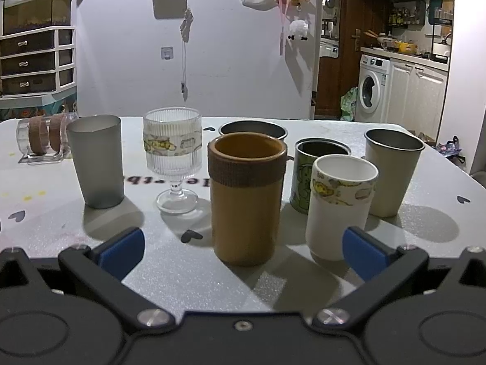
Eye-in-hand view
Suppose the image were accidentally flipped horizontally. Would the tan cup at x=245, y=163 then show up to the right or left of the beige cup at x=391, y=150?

right

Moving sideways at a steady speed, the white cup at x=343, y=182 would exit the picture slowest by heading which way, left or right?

left

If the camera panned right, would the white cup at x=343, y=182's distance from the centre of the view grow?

no

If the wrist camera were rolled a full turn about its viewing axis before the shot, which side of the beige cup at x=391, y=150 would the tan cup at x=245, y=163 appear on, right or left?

left

